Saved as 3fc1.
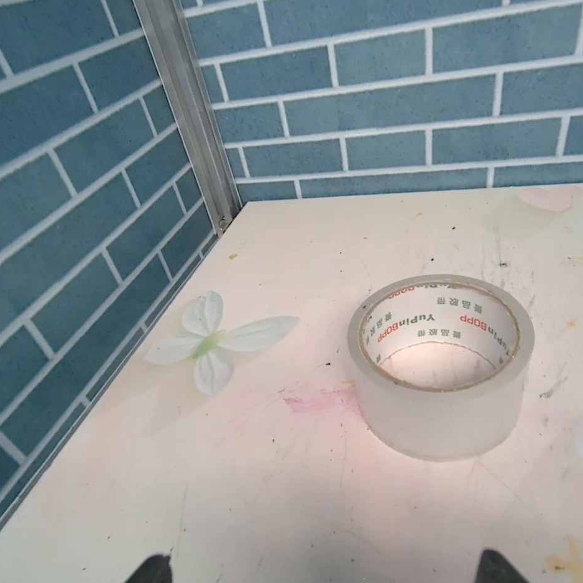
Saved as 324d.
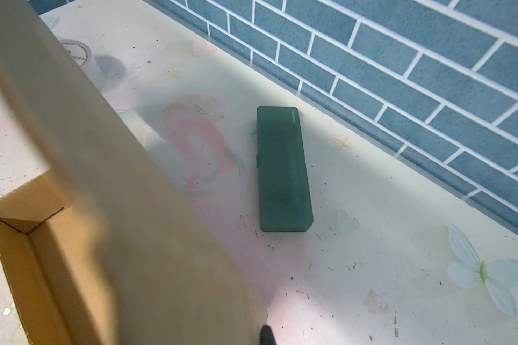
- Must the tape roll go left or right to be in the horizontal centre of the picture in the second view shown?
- right
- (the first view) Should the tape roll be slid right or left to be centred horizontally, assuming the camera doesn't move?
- left
